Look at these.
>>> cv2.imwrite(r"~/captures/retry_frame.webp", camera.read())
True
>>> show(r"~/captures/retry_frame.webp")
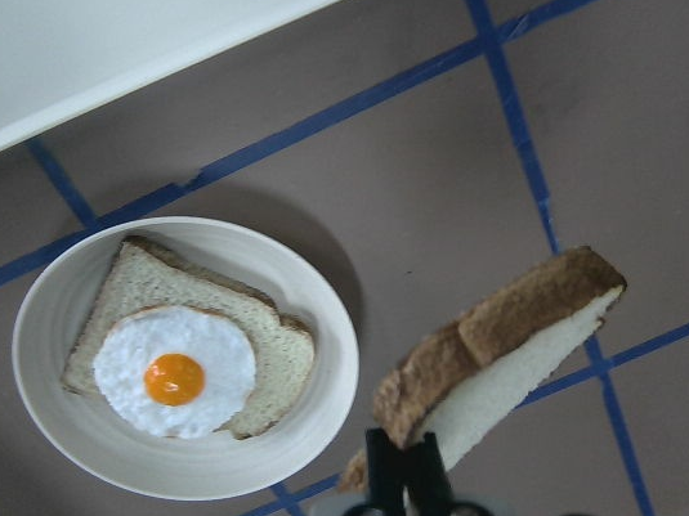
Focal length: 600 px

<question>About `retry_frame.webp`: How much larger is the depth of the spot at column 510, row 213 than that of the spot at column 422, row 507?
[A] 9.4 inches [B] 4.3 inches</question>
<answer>A</answer>
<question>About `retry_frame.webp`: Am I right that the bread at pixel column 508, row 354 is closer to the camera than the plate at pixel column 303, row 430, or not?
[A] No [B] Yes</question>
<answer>B</answer>
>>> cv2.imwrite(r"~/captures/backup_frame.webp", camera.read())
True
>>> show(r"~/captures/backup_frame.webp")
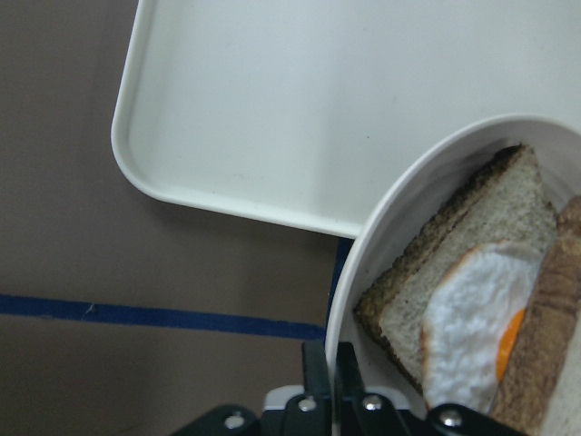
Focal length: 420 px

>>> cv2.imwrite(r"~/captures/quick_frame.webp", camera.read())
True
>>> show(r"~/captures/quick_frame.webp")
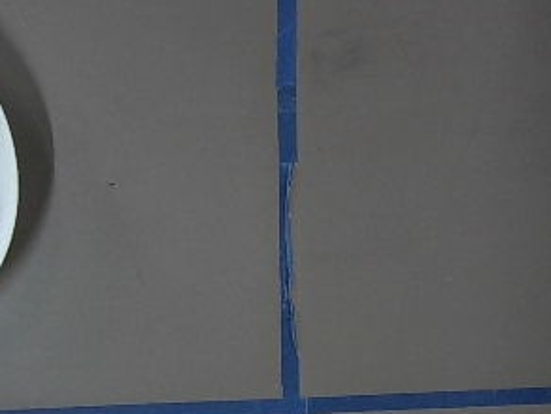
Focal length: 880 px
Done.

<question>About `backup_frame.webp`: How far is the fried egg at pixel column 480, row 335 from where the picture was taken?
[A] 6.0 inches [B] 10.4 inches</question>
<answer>A</answer>
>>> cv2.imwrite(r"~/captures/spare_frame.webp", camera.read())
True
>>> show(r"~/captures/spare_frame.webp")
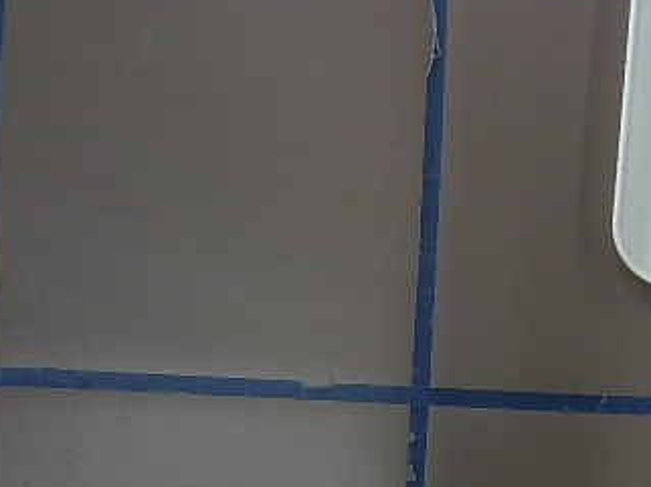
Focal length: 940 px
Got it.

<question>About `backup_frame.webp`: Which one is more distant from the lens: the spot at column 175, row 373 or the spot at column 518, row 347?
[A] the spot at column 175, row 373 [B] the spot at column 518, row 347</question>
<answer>A</answer>
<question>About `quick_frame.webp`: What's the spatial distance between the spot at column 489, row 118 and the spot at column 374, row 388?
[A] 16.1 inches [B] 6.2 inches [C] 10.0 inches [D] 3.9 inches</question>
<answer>B</answer>
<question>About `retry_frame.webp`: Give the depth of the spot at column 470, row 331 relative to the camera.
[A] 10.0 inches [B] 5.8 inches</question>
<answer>B</answer>
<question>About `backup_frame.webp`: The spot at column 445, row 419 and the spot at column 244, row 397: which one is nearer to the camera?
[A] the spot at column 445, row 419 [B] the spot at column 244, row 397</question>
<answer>A</answer>
